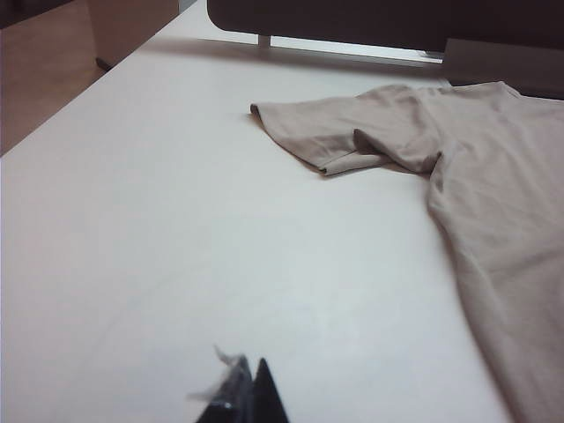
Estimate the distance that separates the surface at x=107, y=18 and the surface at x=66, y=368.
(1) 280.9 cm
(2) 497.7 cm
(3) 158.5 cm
(3)
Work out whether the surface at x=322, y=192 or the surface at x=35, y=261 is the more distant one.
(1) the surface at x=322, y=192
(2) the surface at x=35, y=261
(1)
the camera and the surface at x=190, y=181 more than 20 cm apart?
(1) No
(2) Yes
(2)
